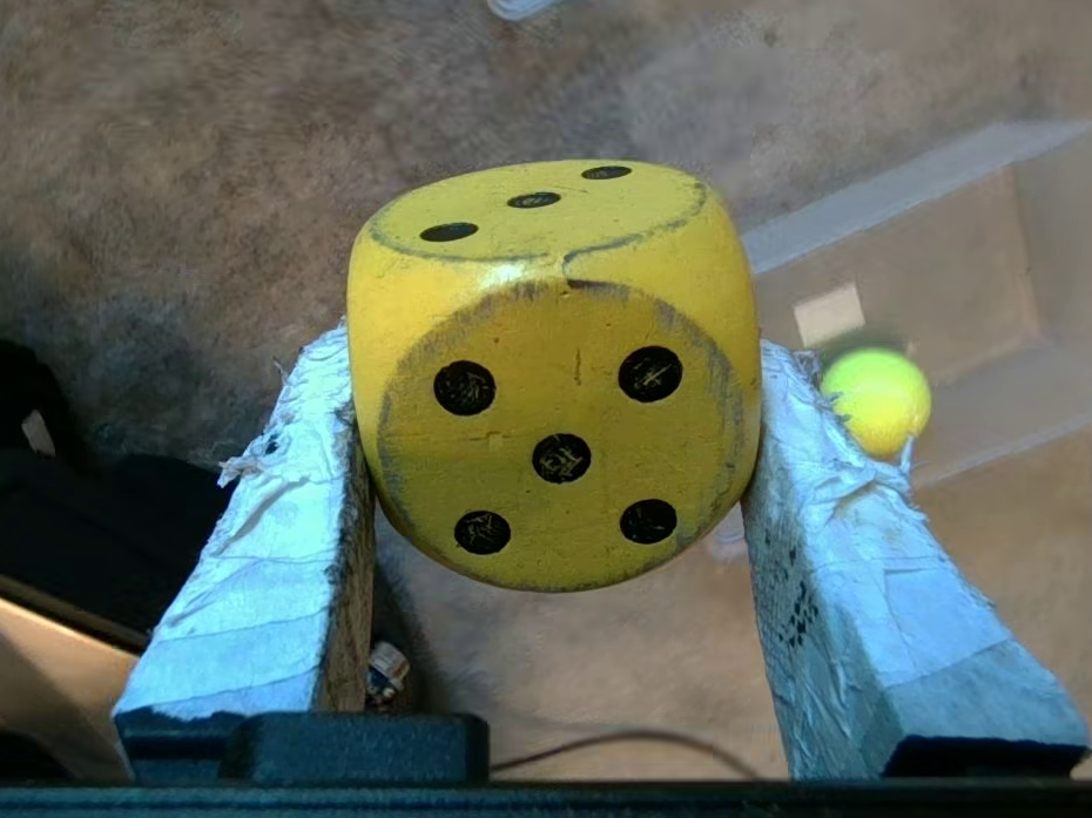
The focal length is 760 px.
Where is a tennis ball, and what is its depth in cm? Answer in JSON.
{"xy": [876, 382], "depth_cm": 45.3}
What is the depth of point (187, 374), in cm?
51.1
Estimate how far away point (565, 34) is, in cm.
41.7
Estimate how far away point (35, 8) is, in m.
0.414
